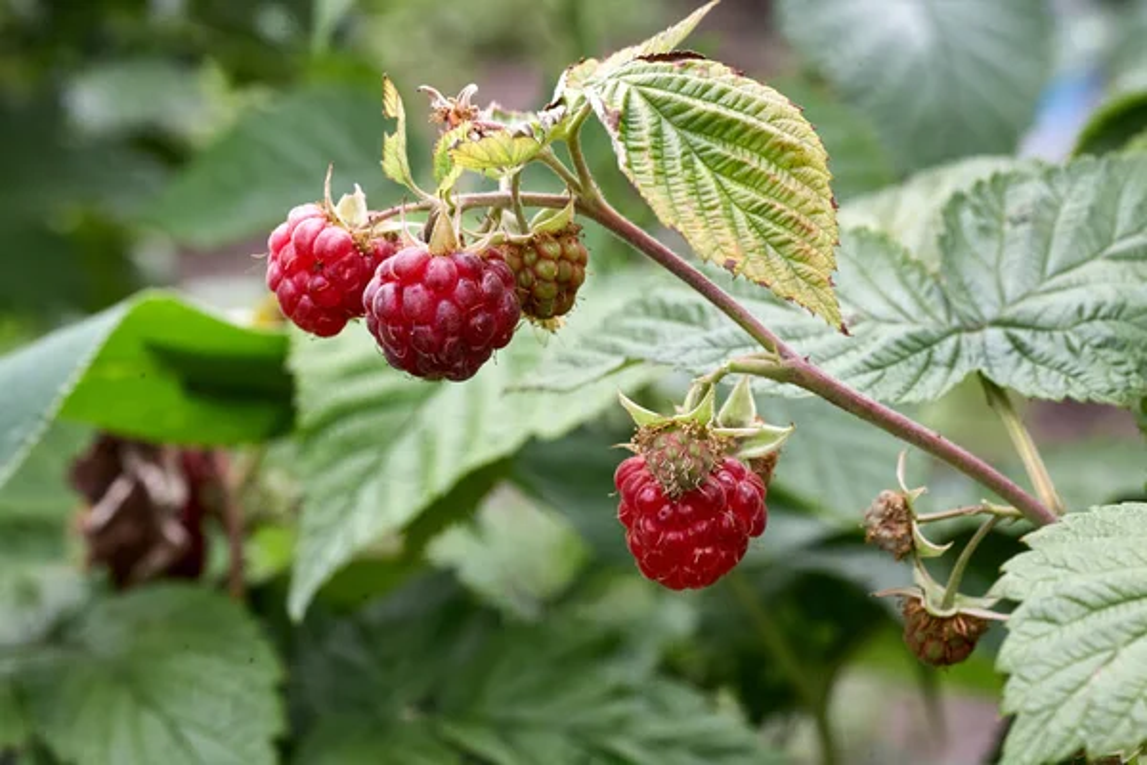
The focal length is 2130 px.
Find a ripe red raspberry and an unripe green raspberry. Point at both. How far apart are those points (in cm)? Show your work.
Ripe red raspberry: at (442, 310), depth ≈ 25.7 cm
Unripe green raspberry: at (549, 272), depth ≈ 26.5 cm
Offset in the image plane ≈ 1.4 cm
Depth offset = 26.5 − 25.7 = 0.8 cm
Total distance = √(offset in the image plane² + depth offset²) = √(1.4² + 0.8²) = 1.6 cm
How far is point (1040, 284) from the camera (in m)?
0.32
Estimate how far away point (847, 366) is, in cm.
30.1
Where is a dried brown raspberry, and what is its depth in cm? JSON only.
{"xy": [941, 633], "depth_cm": 27.7}
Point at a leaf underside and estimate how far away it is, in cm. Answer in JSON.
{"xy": [727, 171], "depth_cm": 26.5}
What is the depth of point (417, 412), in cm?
40.2
